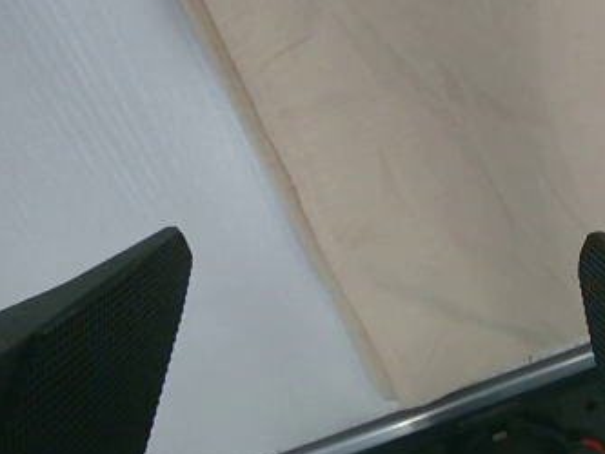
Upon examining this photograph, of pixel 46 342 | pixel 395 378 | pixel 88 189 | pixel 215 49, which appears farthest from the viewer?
pixel 395 378

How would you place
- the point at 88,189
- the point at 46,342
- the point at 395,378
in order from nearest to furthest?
the point at 46,342
the point at 88,189
the point at 395,378

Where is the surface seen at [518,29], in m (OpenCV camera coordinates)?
(0.089, -0.081, 0.278)

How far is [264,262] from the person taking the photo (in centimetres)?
33.0

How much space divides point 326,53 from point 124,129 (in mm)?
88

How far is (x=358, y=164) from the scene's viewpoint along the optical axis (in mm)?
307

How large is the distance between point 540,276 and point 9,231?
9.48 inches

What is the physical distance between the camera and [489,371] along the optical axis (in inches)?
14.38

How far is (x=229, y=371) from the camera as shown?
14.13 inches

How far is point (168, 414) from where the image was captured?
370mm

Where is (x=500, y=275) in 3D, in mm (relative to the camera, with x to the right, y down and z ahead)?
(95, 23, 337)

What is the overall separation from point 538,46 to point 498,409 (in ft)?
0.633

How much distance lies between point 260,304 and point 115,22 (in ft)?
0.464

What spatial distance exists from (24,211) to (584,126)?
0.244m

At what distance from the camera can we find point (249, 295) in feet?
1.108

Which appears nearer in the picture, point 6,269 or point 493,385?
point 6,269

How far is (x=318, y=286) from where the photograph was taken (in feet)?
1.105

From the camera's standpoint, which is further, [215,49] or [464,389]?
[464,389]

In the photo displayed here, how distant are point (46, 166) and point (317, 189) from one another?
112 mm

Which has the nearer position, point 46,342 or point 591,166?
point 46,342

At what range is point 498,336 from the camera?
1.165 ft

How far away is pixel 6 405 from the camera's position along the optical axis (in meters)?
0.086

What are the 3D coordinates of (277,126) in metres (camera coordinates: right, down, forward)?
(-0.010, -0.042, 0.297)
